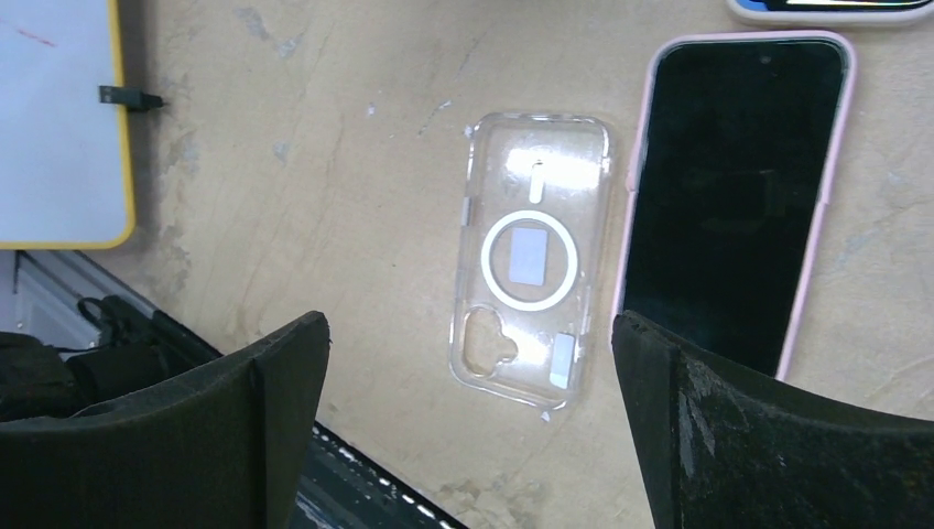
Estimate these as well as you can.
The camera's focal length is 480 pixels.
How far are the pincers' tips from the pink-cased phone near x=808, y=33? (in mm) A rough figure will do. Approximately 172 millimetres.
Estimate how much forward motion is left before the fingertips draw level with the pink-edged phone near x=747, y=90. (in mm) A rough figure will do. Around 98 millimetres to go.
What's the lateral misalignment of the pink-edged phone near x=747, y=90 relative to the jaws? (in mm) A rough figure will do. 113 millimetres right, roughly.
